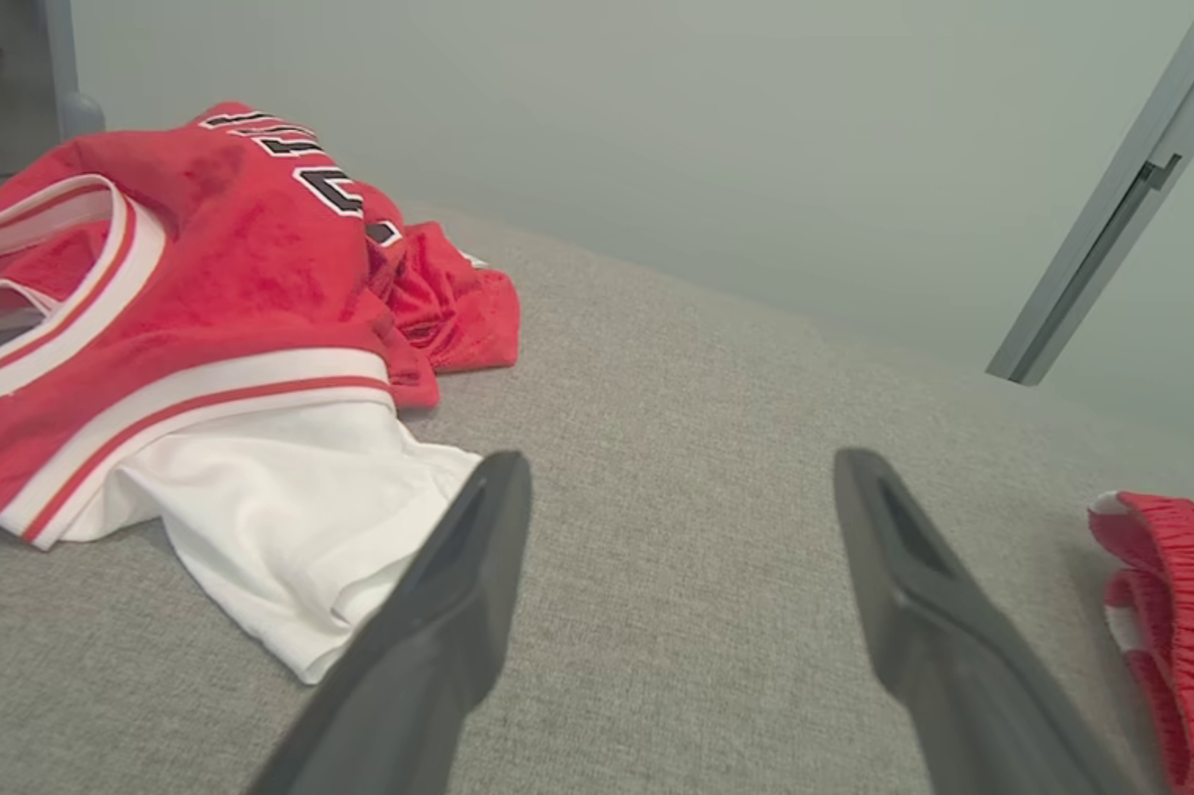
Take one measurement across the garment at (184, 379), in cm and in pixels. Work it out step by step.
Real size ~ 15.0 cm
Edge pixels: (77, 539), (332, 160)
Size in pixels = sqrt((332 - 77)**2 + (539 - 160)**2) = 457 px
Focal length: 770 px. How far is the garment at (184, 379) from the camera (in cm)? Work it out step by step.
Distance from the camera = focal length * real size / size in pixels = 770 * 15.0 / 457 = 25.3 cm
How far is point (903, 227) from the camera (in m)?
0.747
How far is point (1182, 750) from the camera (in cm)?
24.4
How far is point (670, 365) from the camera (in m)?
0.379
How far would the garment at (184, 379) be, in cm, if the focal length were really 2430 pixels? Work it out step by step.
Distance from the camera = focal length * real size / size in pixels = 2430 * 15.0 / 457 = 79.8 cm
